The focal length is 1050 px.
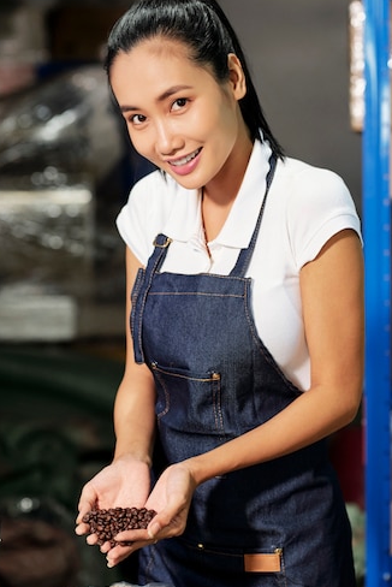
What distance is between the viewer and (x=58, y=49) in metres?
5.73

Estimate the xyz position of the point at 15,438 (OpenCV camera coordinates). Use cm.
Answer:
(-83, 66, 479)

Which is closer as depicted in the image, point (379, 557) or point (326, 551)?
point (326, 551)

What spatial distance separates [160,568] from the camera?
173cm

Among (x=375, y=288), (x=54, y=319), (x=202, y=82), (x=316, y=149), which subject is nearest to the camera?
(x=202, y=82)

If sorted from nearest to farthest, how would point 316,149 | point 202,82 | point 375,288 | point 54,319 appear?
point 202,82
point 375,288
point 316,149
point 54,319

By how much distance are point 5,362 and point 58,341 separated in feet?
1.38

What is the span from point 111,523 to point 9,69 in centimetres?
471

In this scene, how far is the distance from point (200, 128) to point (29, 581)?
8.77ft

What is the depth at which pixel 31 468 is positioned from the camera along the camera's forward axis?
4.64 m

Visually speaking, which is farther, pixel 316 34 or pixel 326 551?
pixel 316 34

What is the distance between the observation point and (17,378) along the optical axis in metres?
5.21

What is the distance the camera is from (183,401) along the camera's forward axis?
1677mm

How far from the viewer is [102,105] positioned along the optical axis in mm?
5502

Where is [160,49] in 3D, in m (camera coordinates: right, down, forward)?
(-0.05, -0.35, 1.52)

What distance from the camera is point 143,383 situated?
5.87ft

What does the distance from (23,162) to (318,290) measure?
431 centimetres

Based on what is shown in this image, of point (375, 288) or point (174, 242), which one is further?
point (375, 288)

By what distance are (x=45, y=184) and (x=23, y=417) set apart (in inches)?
55.1

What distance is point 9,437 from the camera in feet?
15.7

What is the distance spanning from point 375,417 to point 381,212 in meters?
0.56

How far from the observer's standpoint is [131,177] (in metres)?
5.66

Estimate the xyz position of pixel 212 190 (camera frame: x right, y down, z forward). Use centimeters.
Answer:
(3, -17, 172)
